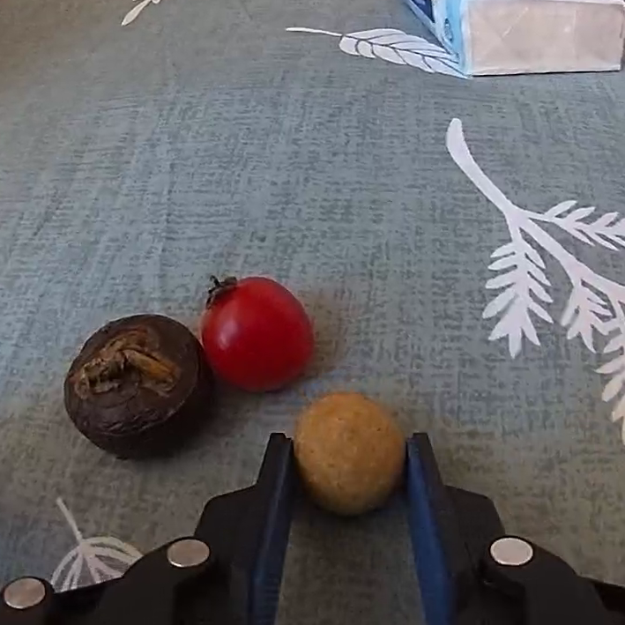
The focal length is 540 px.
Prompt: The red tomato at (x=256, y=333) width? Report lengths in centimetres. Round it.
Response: Close to 3 centimetres.

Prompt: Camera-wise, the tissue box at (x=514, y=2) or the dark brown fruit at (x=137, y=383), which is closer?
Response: The closer one is the dark brown fruit.

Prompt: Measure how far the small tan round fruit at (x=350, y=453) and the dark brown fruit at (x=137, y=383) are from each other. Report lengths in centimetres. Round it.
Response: Straight line: 5 centimetres.

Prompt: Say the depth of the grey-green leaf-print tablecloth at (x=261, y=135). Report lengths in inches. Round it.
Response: The depth is 8 inches.

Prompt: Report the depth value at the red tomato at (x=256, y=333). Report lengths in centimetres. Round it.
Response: That's 13 centimetres.

